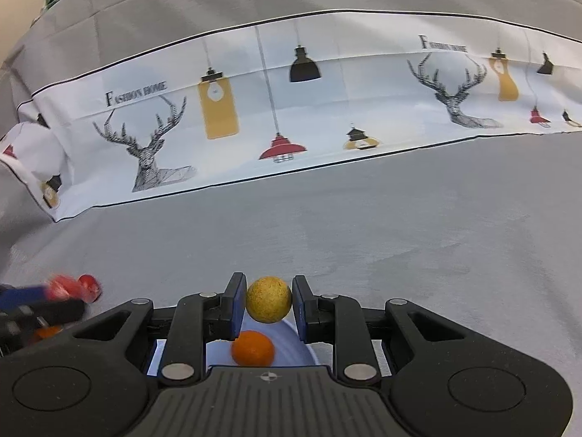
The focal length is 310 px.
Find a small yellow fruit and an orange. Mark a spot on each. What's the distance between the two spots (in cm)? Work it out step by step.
Small yellow fruit: at (269, 294), depth ≈ 13.2 cm
Orange: at (253, 348), depth ≈ 22.8 cm
Difference in the image plane ≈ 7.5 cm
Depth difference = 22.8 - 13.2 = 9.6 cm
Total distance = √(difference in the image plane² + depth difference²) = √(7.5² + 9.6²) = 12.2 cm
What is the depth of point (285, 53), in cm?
49.8
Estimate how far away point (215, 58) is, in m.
0.505
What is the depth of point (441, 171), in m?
0.408
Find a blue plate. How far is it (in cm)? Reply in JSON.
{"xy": [292, 352], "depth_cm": 23.7}
